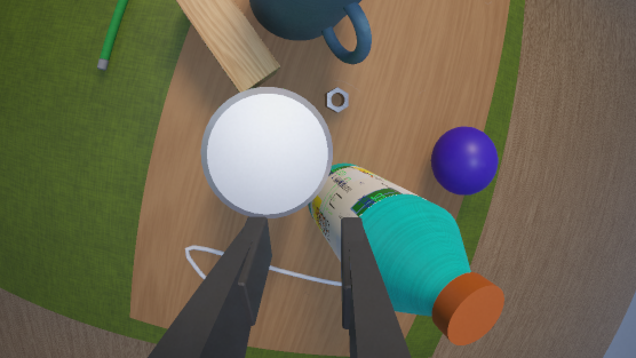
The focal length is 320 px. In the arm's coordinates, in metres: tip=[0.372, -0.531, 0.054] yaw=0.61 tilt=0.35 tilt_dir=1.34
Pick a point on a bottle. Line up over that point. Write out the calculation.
Bottle: pixel (411, 252)
Spot straight below the gripper: (282, 189)
Error right in the image ≈ 0.052 m
Error up in the image ≈ -0.023 m
Image right, in the arm's axes = (cos(yaw), sin(yaw)) = (cos(0.61), sin(0.61)) = (0.820, 0.573)
Image up, in the arm's axes = (-sin(yaw), cos(yaw)) = (-0.573, 0.820)
Move = error right × image right + error up × image up = 0.052 × (0.820, 0.573) + (-0.023) × (-0.573, 0.820) = (0.056, 0.011) m
Goal = tip + move = (0.372, -0.531) + (0.056, 0.011) = (0.428, -0.520) m
Length of the move = √(0.056² + 0.011²) = 0.057 m
Lined up to begin with (within 0.02 m)? 0.057 ≥ 0.02, so no
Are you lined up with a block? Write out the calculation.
Block: pixel (225, 30)
Spot straight below the gripper: (282, 189)
Error right in the image ≈ -0.034 m
Error up in the image ≈ 0.102 m
Image right, in the arm's axes = (cos(yaw), sin(yaw)) = (cos(0.61), sin(0.61)) = (0.820, 0.573)
Image up, in the arm's axes = (-sin(yaw), cos(yaw)) = (-0.573, 0.820)
Move = error right × image right + error up × image up = -0.034 × (0.820, 0.573) + 0.102 × (-0.573, 0.820) = (-0.086, 0.064) m
Goal = tip + move = (0.372, -0.531) + (-0.086, 0.064) = (0.286, -0.467) m
Length of the move = √((-0.086)² + 0.064²) = 0.107 m
Lined up (within 0.02 m)? 0.107 ≥ 0.02, so no
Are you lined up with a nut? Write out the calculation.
Nut: pixel (343, 97)
Spot straight below the gripper: (282, 189)
Error right in the image ≈ 0.065 m
Error up in the image ≈ 0.053 m
Image right, in the arm's axes = (cos(yaw), sin(yaw)) = (cos(0.61), sin(0.61)) = (0.820, 0.573)
Image up, in the arm's axes = (-sin(yaw), cos(yaw)) = (-0.573, 0.820)
Move = error right × image right + error up × image up = 0.065 × (0.820, 0.573) + 0.053 × (-0.573, 0.820) = (0.023, 0.081) m
Goal = tip + move = (0.372, -0.531) + (0.023, 0.081) = (0.395, -0.450) m
Length of the move = √(0.023² + 0.081²) = 0.084 m
Lined up (within 0.02 m)? 0.084 ≥ 0.02, so no
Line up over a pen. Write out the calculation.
Pen: pixel (114, 25)
Spot straight below the gripper: (282, 189)
Error right in the image ≈ -0.141 m
Error up in the image ≈ 0.126 m
Image right, in the arm's axes = (cos(yaw), sin(yaw)) = (cos(0.61), sin(0.61)) = (0.820, 0.573)
Image up, in the arm's axes = (-sin(yaw), cos(yaw)) = (-0.573, 0.820)
Move = error right × image right + error up × image up = -0.141 × (0.820, 0.573) + 0.126 × (-0.573, 0.820) = (-0.188, 0.023) m
Goal = tip + move = (0.372, -0.531) + (-0.188, 0.023) = (0.184, -0.508) m
Length of the move = √((-0.188)² + 0.023²) = 0.189 m
Lined up to begin with (within 0.02 m)? 0.189 ≥ 0.02, so no
